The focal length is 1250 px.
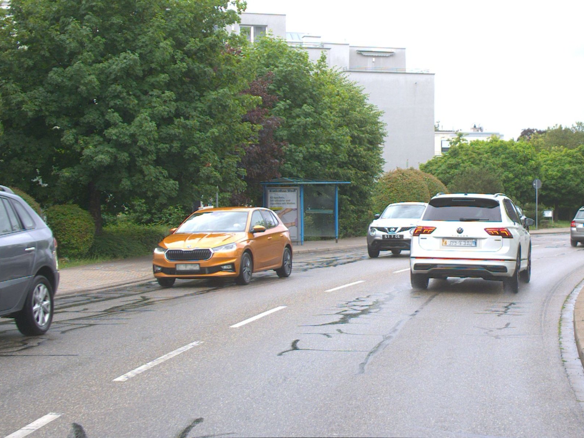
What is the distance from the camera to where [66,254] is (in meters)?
14.4

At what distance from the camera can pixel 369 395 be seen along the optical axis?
9.91 m

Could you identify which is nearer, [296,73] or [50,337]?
[50,337]

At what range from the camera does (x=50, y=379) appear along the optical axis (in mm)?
10452

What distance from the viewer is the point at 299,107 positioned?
48536 millimetres

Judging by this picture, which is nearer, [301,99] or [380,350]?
[380,350]

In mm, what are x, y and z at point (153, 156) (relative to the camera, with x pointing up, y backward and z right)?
(1565, -31773, -3521)

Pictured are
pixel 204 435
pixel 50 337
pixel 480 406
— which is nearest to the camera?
pixel 204 435

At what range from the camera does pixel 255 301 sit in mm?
18699

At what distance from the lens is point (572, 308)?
725 inches

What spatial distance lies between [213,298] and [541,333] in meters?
6.36

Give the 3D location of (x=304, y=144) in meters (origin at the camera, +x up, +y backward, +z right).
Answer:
(2.77, -46.89, 0.47)

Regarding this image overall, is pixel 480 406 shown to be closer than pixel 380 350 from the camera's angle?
Yes

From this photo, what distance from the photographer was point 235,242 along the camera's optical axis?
2304 cm

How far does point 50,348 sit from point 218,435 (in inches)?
205

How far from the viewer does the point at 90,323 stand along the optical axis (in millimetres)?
15409

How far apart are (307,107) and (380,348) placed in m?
35.9

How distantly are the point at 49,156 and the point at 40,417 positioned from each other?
957 inches

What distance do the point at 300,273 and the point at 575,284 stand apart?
5465 mm

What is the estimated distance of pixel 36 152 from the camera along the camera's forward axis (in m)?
32.1

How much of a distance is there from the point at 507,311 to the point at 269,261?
6.78 metres

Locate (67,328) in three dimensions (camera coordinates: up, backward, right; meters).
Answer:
(-1.24, -14.25, -2.55)

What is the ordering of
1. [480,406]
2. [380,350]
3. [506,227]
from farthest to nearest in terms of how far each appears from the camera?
[506,227]
[380,350]
[480,406]
